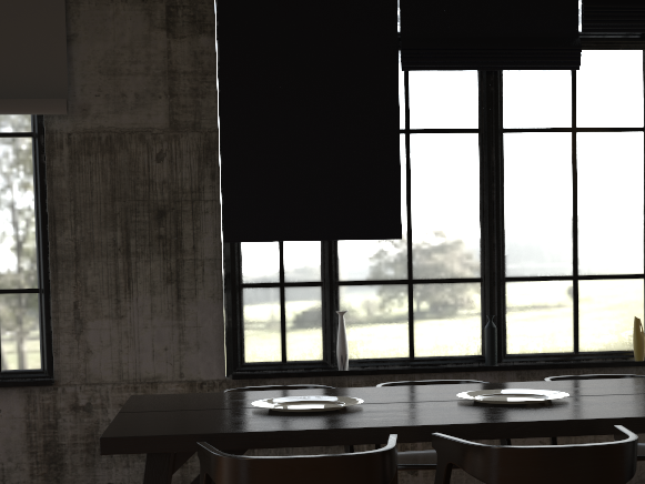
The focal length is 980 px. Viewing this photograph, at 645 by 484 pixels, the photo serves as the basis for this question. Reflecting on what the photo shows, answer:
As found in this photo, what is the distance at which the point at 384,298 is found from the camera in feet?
22.5

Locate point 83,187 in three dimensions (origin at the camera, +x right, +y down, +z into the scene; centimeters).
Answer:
(-158, -36, 655)

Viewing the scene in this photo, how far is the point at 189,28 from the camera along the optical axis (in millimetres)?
6688

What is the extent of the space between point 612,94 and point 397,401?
11.2 feet

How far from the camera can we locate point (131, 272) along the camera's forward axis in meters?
6.55

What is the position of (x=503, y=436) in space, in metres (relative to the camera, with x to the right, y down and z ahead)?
(0.73, 0.78, 3.91)

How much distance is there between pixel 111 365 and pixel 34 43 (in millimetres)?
2152

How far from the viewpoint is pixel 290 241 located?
672 centimetres

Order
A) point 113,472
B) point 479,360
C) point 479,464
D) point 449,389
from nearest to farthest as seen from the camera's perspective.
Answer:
1. point 479,464
2. point 449,389
3. point 113,472
4. point 479,360

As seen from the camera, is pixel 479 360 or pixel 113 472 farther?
pixel 479 360

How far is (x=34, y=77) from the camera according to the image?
21.3ft

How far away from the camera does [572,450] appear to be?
336 cm

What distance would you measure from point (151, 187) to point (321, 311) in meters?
1.42

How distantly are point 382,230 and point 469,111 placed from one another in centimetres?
104

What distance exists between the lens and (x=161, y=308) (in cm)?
657

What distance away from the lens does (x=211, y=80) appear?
6.68 meters

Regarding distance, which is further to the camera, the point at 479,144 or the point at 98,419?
the point at 479,144

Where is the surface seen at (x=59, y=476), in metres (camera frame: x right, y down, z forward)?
(-1.76, 1.56, 6.42)

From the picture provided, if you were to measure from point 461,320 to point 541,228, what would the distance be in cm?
86

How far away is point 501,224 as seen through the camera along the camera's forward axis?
6954 millimetres

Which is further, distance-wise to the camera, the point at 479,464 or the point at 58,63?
the point at 58,63

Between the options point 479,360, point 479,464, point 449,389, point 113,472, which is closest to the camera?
point 479,464

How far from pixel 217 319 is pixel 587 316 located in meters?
2.63
